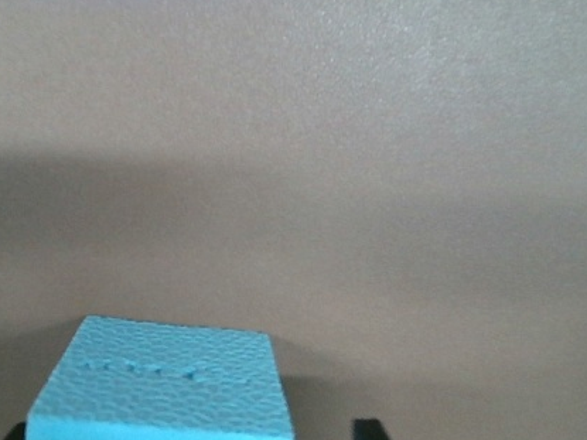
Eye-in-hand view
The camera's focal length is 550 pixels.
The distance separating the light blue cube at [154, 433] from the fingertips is 5cm.
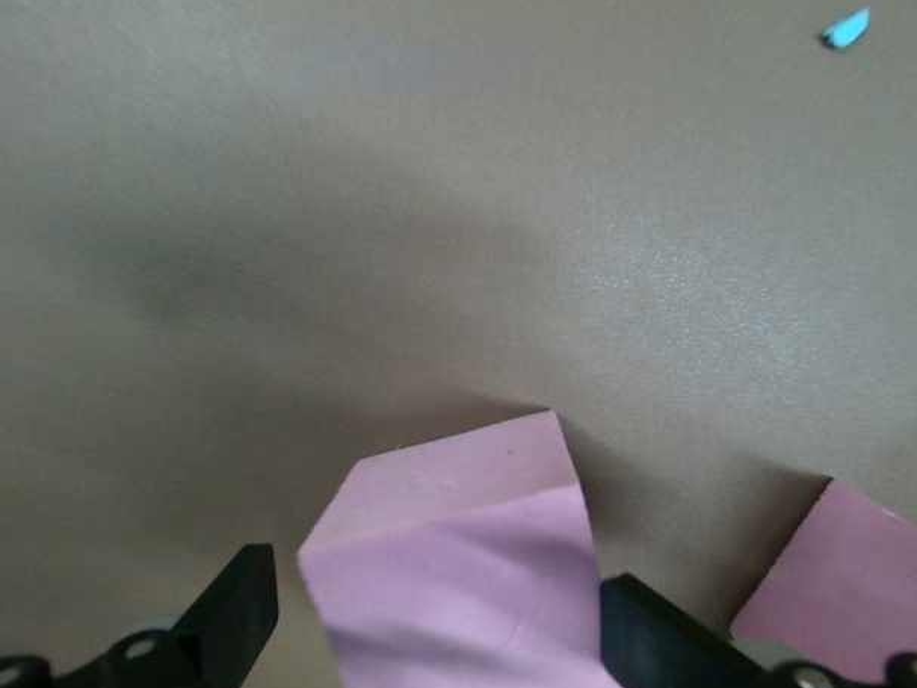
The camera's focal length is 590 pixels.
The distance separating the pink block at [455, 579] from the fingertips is 5cm.
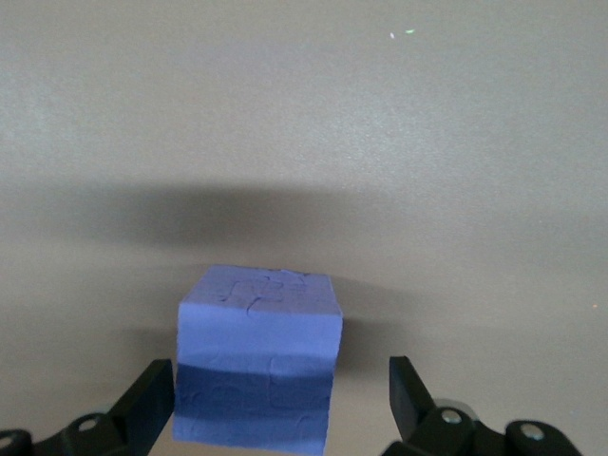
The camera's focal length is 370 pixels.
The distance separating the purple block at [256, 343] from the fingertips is 3cm.
